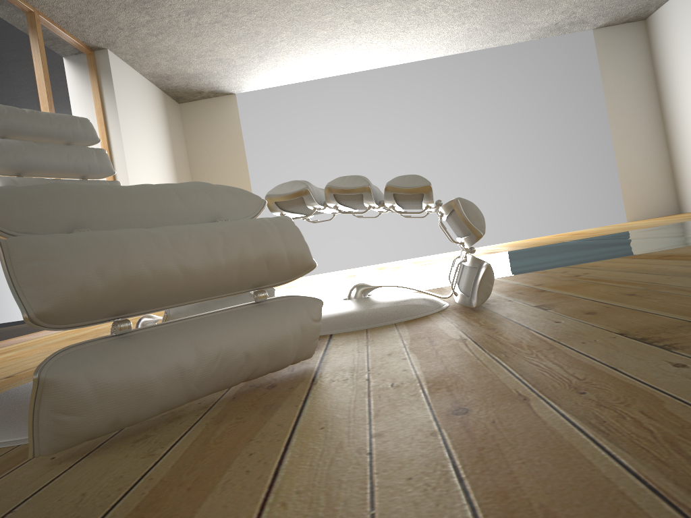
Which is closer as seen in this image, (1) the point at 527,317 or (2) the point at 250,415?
(2) the point at 250,415

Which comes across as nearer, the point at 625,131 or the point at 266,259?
the point at 266,259

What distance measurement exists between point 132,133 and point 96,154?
3.60 m

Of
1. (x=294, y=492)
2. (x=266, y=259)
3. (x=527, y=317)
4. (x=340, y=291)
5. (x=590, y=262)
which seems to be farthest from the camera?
(x=340, y=291)

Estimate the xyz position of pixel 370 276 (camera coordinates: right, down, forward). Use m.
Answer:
(0.20, 0.27, 4.61)

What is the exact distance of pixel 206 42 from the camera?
5807 mm

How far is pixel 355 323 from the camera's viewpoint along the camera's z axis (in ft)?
5.26

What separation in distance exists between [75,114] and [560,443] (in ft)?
17.1

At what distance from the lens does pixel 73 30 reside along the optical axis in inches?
199

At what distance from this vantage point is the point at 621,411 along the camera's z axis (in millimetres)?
611

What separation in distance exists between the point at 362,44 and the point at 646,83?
3665mm

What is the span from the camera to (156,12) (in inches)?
196

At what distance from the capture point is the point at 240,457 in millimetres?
673

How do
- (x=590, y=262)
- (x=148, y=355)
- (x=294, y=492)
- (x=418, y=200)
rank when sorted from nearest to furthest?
(x=294, y=492) < (x=148, y=355) < (x=418, y=200) < (x=590, y=262)

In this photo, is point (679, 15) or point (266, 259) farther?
point (679, 15)

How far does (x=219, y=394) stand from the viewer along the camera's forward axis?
1049mm

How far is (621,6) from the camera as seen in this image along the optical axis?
6798 mm

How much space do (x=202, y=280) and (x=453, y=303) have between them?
1.06m

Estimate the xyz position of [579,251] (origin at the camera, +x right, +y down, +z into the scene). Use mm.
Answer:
(1279, 59, 3264)

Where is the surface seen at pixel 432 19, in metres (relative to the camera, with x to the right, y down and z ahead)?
(0.90, -2.30, 6.22)

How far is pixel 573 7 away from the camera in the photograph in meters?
6.55

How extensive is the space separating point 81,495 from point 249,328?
16.1 inches

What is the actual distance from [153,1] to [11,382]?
3878 mm
